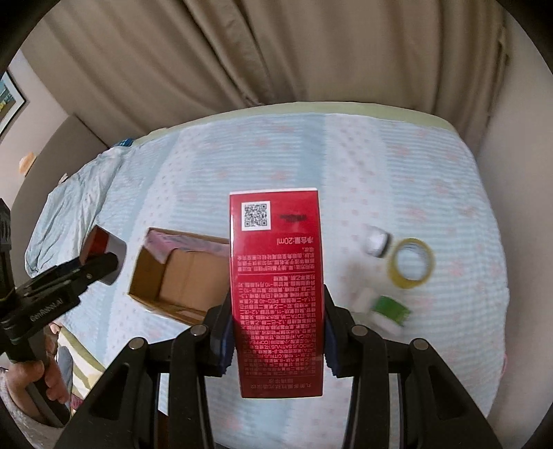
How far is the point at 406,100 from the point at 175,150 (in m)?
0.905

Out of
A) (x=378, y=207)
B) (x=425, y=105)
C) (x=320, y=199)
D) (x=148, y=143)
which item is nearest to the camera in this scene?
(x=378, y=207)

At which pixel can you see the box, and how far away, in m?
(180, 276), 0.484 m

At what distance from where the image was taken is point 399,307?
0.301 meters

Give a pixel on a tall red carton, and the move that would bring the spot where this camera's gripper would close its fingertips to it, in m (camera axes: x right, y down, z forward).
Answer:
(277, 283), offset (-0.001, -0.017, -0.041)

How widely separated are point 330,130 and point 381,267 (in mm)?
424

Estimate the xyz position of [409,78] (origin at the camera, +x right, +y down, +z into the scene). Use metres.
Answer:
(0.455, -0.546, 0.471)

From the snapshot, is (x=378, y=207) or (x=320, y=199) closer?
(x=378, y=207)

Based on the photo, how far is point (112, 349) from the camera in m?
0.435

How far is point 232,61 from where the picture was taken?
56.2cm

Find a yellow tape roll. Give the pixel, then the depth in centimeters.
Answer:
[411, 264], 37.7 centimeters

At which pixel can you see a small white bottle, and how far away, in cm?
[377,244], 37.3 cm

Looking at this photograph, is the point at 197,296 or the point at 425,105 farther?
the point at 425,105

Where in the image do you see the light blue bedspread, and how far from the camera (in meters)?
(346, 166), 0.507 meters

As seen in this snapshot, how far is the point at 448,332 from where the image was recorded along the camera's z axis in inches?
11.52

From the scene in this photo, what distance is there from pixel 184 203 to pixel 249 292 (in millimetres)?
575

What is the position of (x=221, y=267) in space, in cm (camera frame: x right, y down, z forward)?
(-12.8, 6.9, 47.0)

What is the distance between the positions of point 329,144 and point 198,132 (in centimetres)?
51.0

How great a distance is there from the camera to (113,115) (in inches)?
31.20

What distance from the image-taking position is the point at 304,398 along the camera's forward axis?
0.317m

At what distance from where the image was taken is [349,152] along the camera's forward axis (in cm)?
52.3

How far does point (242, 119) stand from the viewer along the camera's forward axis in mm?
685
